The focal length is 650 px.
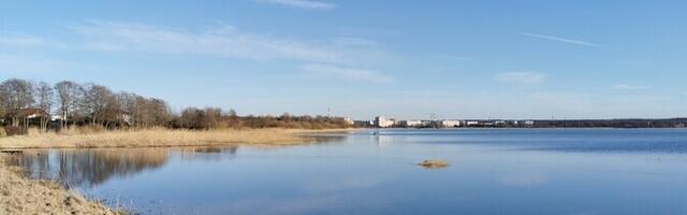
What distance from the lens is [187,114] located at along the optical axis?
239 ft

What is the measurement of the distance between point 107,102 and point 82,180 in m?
43.4

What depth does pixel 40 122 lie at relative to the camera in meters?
59.8

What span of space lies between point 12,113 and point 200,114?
68.6 ft

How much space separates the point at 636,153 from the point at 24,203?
31.1 meters

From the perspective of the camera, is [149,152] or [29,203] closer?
[29,203]

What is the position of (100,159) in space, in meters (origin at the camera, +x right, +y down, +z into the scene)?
(-10.20, 2.18, 27.42)

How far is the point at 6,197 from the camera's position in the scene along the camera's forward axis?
34.7ft

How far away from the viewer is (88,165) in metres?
24.7

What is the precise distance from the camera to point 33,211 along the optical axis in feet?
31.1

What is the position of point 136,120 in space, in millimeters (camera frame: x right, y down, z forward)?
(-20576, 1336, 65062)

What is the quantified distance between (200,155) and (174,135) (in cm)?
1080

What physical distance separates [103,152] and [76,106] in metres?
27.9

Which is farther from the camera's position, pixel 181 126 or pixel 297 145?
pixel 181 126

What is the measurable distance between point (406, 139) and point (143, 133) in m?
30.5

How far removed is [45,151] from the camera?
32.9 metres

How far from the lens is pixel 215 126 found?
62.2 meters

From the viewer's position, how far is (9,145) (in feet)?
111

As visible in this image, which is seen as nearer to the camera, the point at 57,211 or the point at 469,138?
the point at 57,211

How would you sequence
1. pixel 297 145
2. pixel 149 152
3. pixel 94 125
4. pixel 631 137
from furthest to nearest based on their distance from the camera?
pixel 631 137 > pixel 94 125 > pixel 297 145 > pixel 149 152

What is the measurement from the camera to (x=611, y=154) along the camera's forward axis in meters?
32.8

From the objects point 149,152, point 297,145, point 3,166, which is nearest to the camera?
point 3,166

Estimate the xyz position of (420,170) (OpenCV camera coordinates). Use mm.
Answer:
(2604, 2131, 22172)
